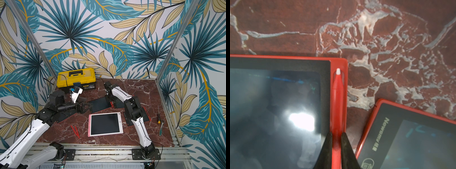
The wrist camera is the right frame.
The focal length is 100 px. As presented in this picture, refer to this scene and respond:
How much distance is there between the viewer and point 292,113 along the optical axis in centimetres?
9.3

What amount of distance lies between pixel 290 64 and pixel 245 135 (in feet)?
0.289

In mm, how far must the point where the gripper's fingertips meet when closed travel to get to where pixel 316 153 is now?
33

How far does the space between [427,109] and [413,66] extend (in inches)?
1.72

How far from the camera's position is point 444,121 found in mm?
102

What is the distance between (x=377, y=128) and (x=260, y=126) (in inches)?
4.71

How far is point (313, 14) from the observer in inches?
3.04

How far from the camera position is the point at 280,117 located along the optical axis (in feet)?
0.303

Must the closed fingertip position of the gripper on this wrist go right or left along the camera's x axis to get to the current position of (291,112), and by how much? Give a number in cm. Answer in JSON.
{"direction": "left", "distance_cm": 4.5}

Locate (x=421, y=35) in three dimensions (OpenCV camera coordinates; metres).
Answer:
(0.067, -0.039, 0.086)

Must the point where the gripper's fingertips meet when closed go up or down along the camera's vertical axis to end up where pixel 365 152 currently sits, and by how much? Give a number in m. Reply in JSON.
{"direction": "down", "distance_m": 0.018}

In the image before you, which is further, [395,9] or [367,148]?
[367,148]

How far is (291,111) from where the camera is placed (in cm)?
9.2

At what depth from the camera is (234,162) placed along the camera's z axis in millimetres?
100

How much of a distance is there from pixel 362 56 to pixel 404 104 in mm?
61

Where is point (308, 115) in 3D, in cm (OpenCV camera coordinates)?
(-3.5, 2.9, 9.4)

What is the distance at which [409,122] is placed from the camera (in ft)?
0.326

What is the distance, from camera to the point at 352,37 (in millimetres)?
83

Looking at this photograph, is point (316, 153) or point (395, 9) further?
point (316, 153)

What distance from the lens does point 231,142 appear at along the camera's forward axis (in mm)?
95

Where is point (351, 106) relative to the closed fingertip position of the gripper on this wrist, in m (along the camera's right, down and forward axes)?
(0.015, -0.028, 0.001)

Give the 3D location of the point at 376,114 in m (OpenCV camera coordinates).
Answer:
(0.031, 0.027, 0.095)
